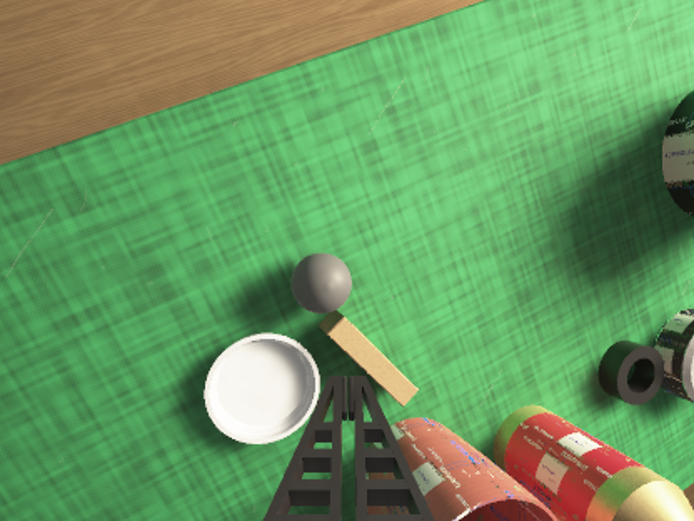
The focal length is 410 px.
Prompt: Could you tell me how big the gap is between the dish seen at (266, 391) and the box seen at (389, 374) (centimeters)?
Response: 1.7

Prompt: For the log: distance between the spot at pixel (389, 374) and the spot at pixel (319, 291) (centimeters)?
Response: 8.2

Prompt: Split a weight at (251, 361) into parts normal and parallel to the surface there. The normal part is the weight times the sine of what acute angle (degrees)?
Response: 90

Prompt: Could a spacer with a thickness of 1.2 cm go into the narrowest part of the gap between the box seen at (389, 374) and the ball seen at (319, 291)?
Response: no

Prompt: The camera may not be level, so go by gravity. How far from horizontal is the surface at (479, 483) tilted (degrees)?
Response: 89

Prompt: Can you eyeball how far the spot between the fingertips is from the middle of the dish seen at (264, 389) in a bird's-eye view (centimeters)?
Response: 5.9

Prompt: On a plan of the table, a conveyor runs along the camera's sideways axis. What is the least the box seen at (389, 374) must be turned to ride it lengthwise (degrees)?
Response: 46

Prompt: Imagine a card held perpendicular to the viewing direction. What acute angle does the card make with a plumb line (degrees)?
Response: 73

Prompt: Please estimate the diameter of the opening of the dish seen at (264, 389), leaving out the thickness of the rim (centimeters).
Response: 7.0

